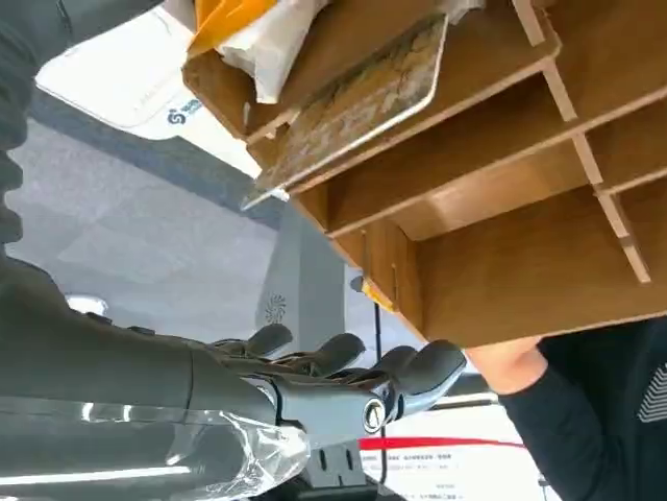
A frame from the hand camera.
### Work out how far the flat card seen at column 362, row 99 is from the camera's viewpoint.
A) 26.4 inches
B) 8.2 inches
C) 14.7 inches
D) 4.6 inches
D) 4.6 inches

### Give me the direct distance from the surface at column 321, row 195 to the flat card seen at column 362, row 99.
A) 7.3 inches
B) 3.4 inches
B) 3.4 inches

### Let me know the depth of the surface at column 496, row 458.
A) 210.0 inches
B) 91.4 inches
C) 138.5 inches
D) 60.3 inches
A) 210.0 inches

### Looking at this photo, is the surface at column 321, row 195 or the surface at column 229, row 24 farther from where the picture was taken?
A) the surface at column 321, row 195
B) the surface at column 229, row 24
A) the surface at column 321, row 195

